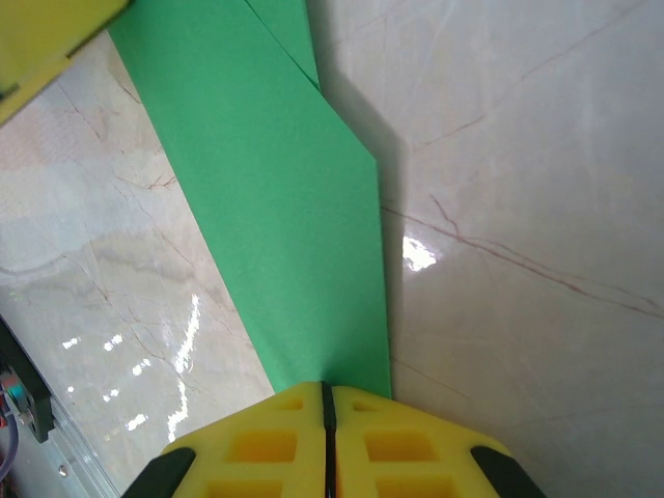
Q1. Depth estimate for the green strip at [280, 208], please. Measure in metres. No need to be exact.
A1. I'd say 0.07 m.

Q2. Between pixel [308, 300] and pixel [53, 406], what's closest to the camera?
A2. The closer one is pixel [308, 300].

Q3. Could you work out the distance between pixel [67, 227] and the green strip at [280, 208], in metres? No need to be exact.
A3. That's roughly 0.12 m.

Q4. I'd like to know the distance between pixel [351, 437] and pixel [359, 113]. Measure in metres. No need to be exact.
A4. Estimated: 0.05 m.

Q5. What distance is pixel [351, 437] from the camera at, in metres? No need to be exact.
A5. That's 0.07 m.

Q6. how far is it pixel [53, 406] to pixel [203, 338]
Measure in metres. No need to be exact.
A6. Roughly 0.24 m in a straight line.

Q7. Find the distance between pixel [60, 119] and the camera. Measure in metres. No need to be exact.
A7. The camera is 0.12 m from pixel [60, 119].

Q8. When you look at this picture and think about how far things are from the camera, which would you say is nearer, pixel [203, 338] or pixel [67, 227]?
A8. Going with pixel [203, 338].

